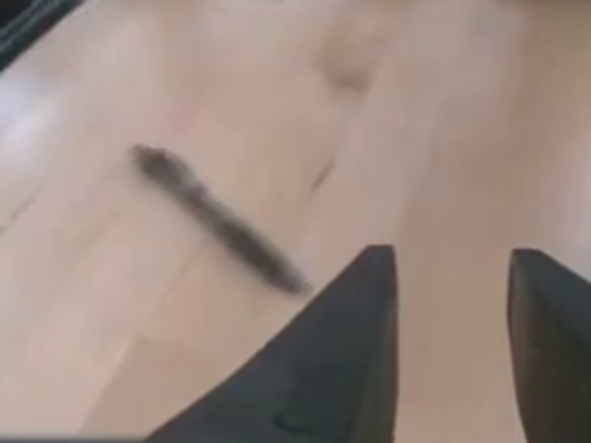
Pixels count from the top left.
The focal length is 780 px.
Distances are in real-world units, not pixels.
Measured point to point, pixel (216, 434) and pixel (22, 233) are 360 millimetres apart.
The range from the camera to pixel (22, 233) is 397 millimetres.
Judging by eye, pixel (149, 171) is 426 millimetres from the camera.
Pixel (216, 434) is at a depth of 60 millimetres.
